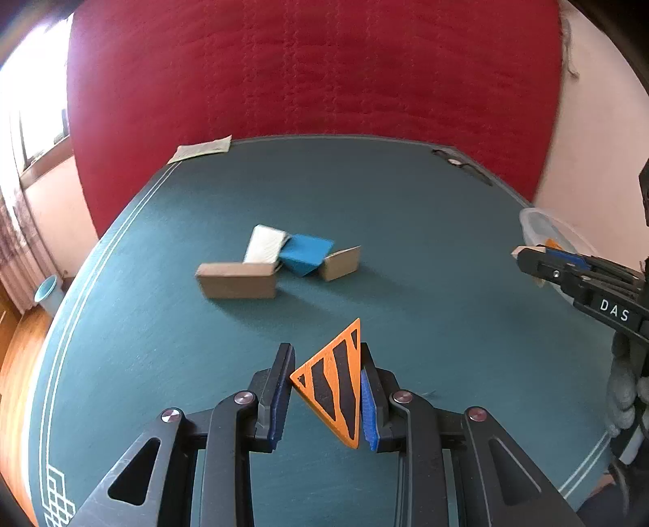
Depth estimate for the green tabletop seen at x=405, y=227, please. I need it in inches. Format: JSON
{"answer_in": 10.6}

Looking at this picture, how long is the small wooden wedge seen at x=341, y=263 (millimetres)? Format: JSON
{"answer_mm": 37}

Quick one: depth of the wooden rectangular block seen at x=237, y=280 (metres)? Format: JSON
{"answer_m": 0.171}

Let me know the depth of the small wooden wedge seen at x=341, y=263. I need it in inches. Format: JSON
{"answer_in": 7.8}

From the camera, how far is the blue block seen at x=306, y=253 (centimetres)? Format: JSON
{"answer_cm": 19.6}

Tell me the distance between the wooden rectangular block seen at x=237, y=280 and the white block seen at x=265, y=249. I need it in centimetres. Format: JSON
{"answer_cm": 4.2}

